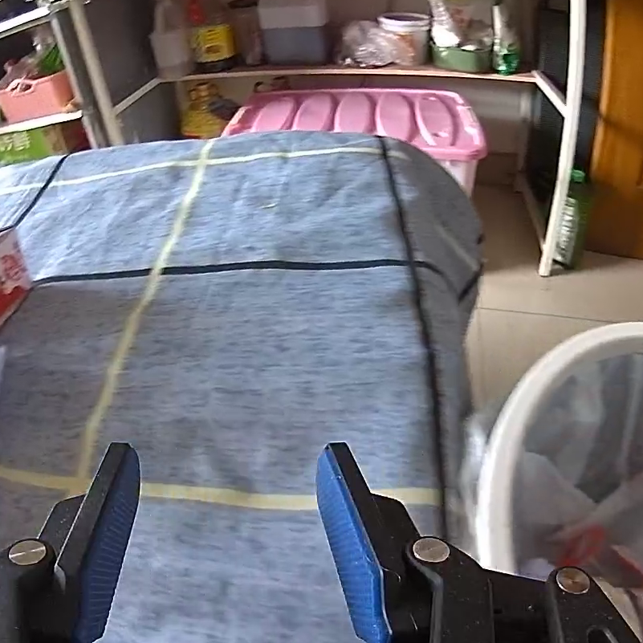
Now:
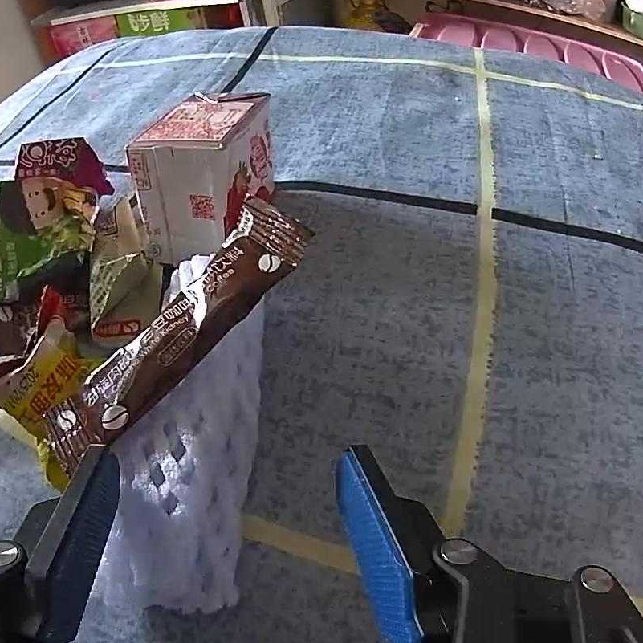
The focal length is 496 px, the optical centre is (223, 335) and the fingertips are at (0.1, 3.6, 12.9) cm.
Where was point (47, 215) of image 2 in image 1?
out of view
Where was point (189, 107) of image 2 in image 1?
out of view
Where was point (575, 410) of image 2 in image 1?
[172, 380]
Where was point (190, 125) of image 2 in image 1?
out of view
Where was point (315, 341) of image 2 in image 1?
[33, 370]
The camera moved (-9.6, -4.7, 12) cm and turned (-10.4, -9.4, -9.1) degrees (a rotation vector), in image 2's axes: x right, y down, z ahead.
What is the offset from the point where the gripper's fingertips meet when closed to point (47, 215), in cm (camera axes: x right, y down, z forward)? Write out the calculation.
Match in image 1: out of view, so can't triangulate
Depth ~ 19.9 cm
Right of the camera ~ -7.5 cm
Down from the camera ~ -5.1 cm
Offset = (right, down, depth) - fingertips = (-7.5, -5.1, 19.9) - (0.1, 3.6, 12.9) = (-7.6, -8.7, 7.0) cm
Would the fingertips close on that exact spot? no
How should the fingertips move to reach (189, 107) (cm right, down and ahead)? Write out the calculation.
Match in image 1: out of view, so can't triangulate
Depth ~ 18.8 cm
Right of the camera ~ -1.4 cm
Down from the camera ~ -9.3 cm
Offset = (right, down, depth) - fingertips = (-1.4, -9.3, 18.8) - (0.1, 3.6, 12.9) = (-1.5, -12.9, 5.9) cm
Would the fingertips close on that exact spot? no
